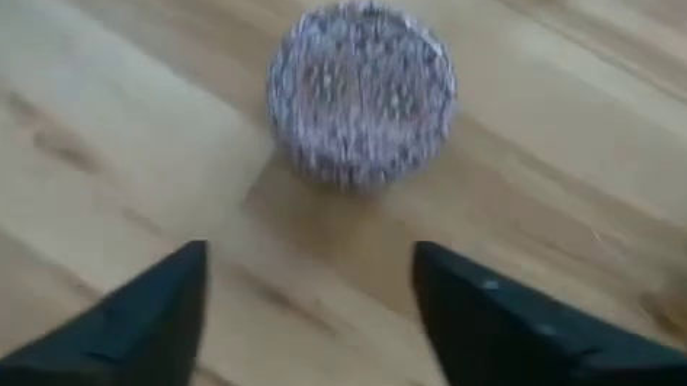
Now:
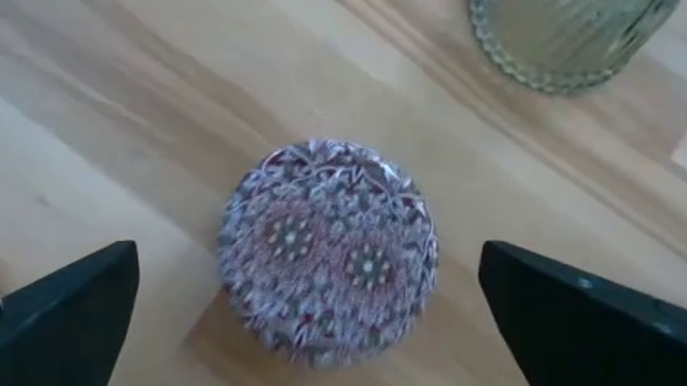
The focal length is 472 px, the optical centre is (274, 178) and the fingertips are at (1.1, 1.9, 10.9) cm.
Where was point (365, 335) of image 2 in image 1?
[395, 153]
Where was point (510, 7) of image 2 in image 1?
out of view
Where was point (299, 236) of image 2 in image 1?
[335, 79]
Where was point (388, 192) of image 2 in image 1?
[409, 38]
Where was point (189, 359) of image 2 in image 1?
[247, 215]
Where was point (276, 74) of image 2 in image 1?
out of view
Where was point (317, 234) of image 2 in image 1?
[350, 76]
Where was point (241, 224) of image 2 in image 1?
[285, 70]
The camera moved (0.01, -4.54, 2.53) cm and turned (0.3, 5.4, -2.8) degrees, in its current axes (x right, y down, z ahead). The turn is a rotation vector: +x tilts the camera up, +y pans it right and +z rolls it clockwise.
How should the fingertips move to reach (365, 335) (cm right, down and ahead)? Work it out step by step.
Match in image 1: (395, 153)
Lens distortion: small
Corrected for the turn = (395, 153) rotated by (-0.3, -5.4, 2.8) degrees = (350, 161)
Disparity in y = 161 − 335 = -174 px
Pixels from centre = 161 − 178 = -17 px
Depth = (focal length × move down − pixels from centre × move ahead) ÷ disparity = (472 × (-4.54) − (-17) × 2.53) ÷ (-174) = (-2142.88 − (-43.01)) ÷ (-174) = -2099.87 ÷ (-174) = 12.1 cm
Right of the camera = (x − centre x) × depth ÷ focal length = (365 − 274) × 12.1 ÷ 472 = 2.3 cm
Down from the camera = (y − centre y) × depth ÷ focal length = (335 − 178) × 12.1 ÷ 472 = 4.0 cm
From the fingertips = (right, down, depth) − fingertips = (2.3, 4.0, 12.1) − (1.1, 1.9, 10.9) = (1.2, 2.1, 1.2) cm
Would the fingertips close on that exact spot? no
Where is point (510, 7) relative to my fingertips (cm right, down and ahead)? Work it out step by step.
Match in image 1: out of view, so can't triangulate
Depth by eye ≈ 17.2 cm
Right of the camera = (x − centre x) × depth ÷ focal length = (510 − 274) × 17.2 ÷ 472 = 8.6 cm
Down from the camera = (y − centre y) × depth ÷ focal length = (7 − 178) × 17.2 ÷ 472 = -6.2 cm
From the fingertips = (right, down, depth) − fingertips = (8.6, -6.2, 17.2) − (1.1, 1.9, 10.9) = (7.5, -8.1, 6.3) cm
Would the fingertips close on that exact spot? no
